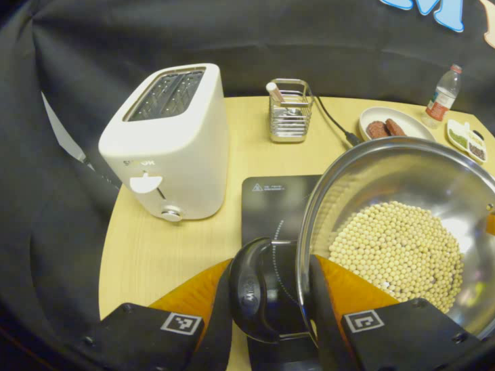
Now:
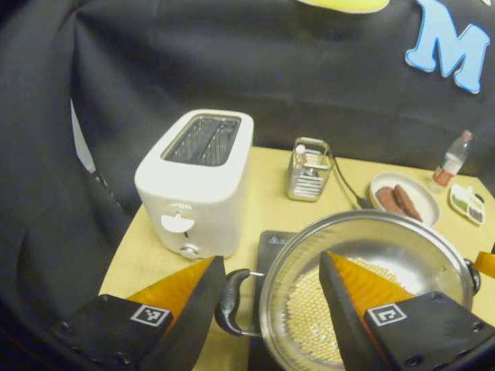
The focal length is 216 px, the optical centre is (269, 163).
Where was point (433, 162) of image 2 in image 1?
[423, 97]
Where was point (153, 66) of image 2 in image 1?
[114, 41]
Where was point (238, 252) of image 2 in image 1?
[225, 206]
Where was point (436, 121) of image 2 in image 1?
[421, 56]
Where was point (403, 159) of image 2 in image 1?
[392, 96]
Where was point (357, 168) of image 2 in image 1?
[342, 105]
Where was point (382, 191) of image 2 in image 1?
[373, 126]
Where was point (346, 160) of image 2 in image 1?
[330, 98]
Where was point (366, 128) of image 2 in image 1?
[346, 65]
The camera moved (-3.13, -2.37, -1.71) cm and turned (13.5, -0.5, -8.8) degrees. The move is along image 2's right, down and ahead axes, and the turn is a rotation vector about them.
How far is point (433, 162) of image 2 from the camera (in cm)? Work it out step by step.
Match in image 1: (423, 97)
Lens distortion: too large to triangulate
Estimated depth ≈ 65.6 cm
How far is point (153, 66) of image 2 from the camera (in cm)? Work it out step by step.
Match in image 1: (114, 41)
Lens distortion: too large to triangulate
Estimated depth ≈ 42.8 cm
